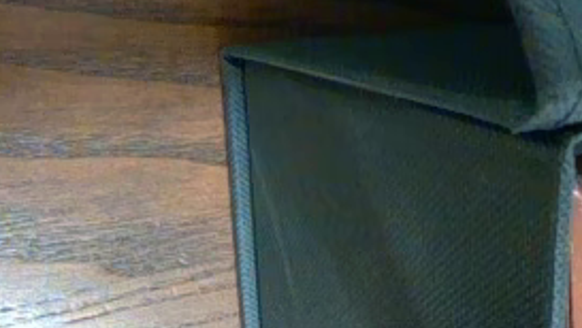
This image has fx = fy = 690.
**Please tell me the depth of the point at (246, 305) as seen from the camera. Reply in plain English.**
The camera sees the point at (246, 305) at a depth of 0.145 m.

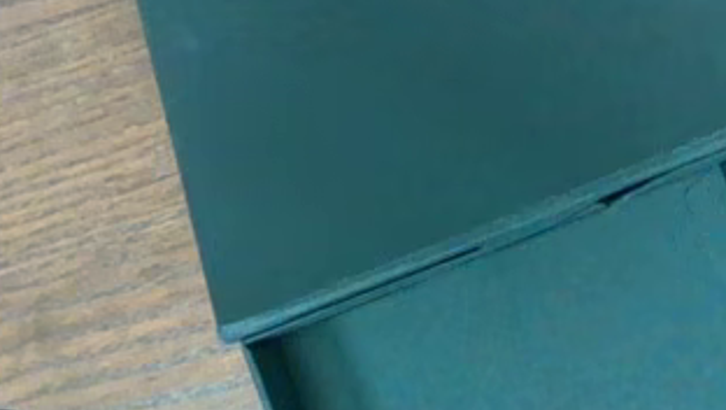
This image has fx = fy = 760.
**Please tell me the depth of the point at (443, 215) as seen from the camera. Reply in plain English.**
The camera sees the point at (443, 215) at a depth of 0.222 m.

